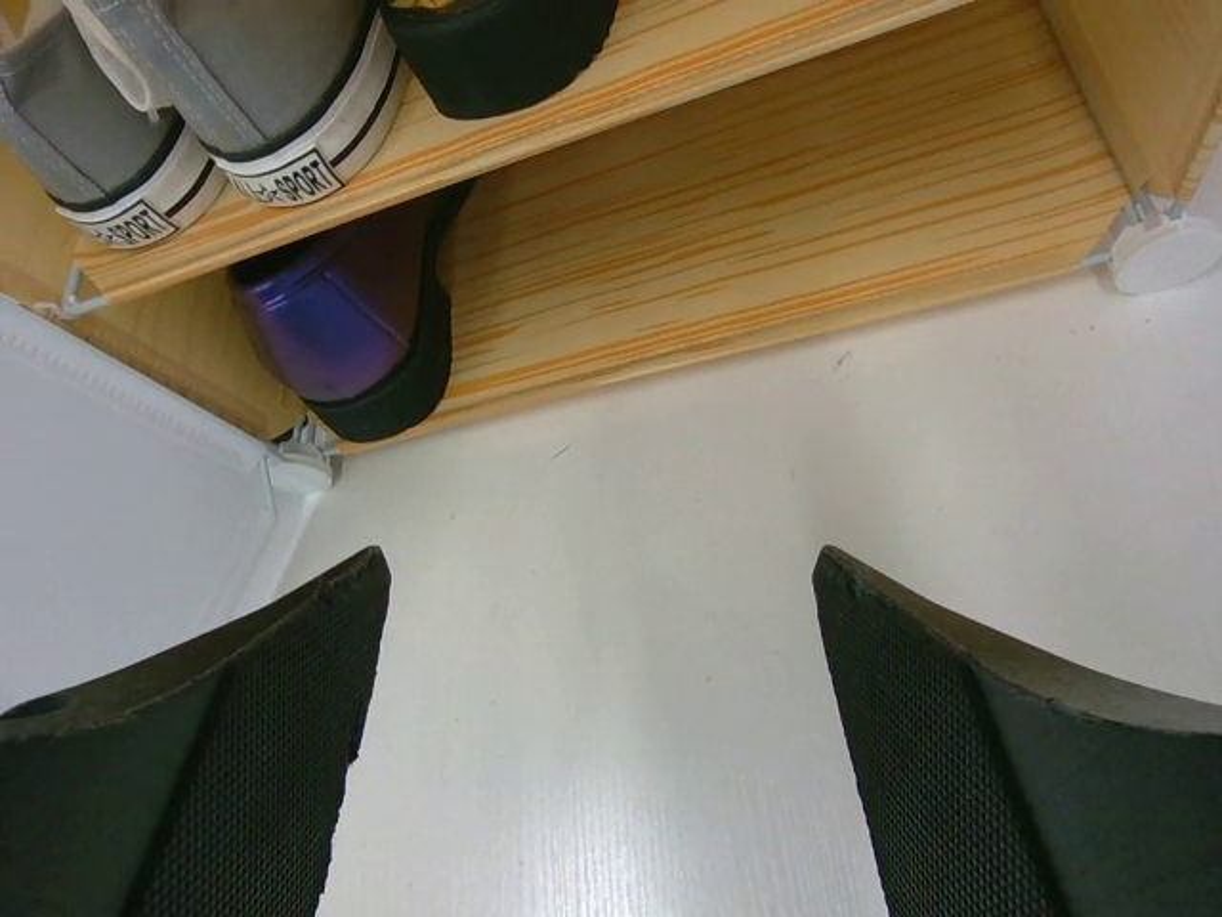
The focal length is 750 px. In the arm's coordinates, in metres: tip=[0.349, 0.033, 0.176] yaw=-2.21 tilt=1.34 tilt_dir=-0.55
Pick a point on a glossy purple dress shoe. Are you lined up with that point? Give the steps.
Glossy purple dress shoe: pixel (346, 306)
Where the gripper would land if lowered straight down: (751, 689)
Error right in the image: about -0.141 m
Error up in the image: about 0.153 m
Image right, in the arm's axes = (cos(yaw), sin(yaw)) = (cos(-2.21), sin(-2.21)) = (-0.597, -0.803)
Image up, in the arm's axes = (-sin(yaw), cos(yaw)) = (0.803, -0.597)
Move = error right * image right + error up * image up = -0.141 * (-0.597, -0.803) + 0.153 * (0.803, -0.597) = (0.207, 0.022) m
Goal = tip + move = (0.349, 0.033) + (0.207, 0.022) = (0.556, 0.055) m
Distance to move = sqrt(0.207^2 + 0.022^2) = 0.208 m
Lined up (within 0.02 m)? 0.208 >= 0.02, so no
